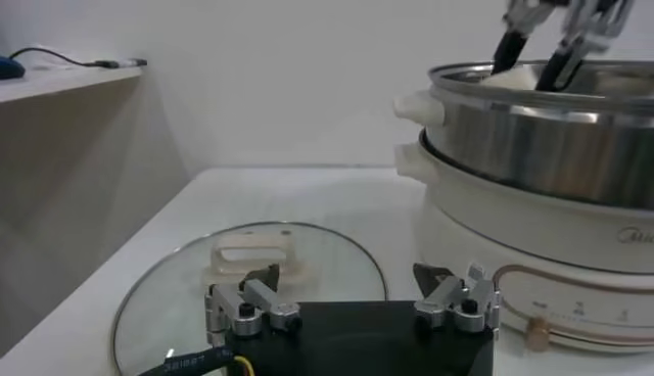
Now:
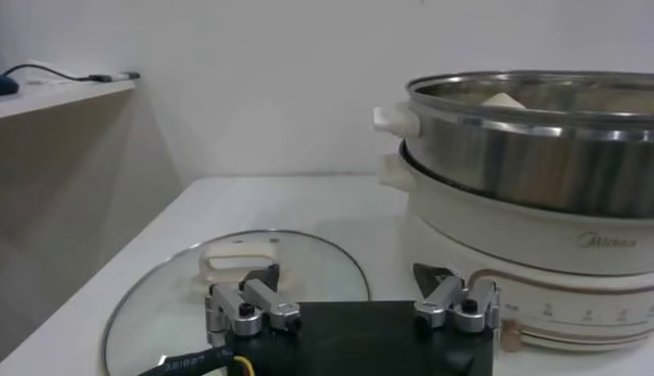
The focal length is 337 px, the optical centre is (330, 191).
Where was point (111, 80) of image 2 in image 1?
[119, 66]
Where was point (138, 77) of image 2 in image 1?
[145, 64]
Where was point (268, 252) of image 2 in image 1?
[280, 245]
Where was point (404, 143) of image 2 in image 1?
[424, 132]
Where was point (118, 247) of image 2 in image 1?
[123, 238]
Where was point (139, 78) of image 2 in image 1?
[146, 65]
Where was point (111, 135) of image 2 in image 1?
[118, 123]
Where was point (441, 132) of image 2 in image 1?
[469, 119]
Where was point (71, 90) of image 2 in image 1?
[77, 75]
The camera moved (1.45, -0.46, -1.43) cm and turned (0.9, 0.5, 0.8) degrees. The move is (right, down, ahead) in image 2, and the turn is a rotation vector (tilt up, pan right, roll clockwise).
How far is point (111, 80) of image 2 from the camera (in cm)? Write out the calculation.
Same point in image 1: (119, 66)
Lens distortion: small
Corrected for the turn = (119, 66) rotated by (-0.9, -0.5, -0.8) degrees = (114, 74)
Shift in y = 74 - 80 = -6 px, too small to triangulate
Depth: about 60.9 cm
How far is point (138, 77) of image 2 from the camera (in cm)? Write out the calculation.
Same point in image 1: (145, 64)
Lens distortion: small
Corrected for the turn = (145, 64) rotated by (-0.9, -0.5, -0.8) degrees = (141, 72)
Shift in y = 72 - 77 = -5 px, too small to triangulate
Depth: about 65.4 cm
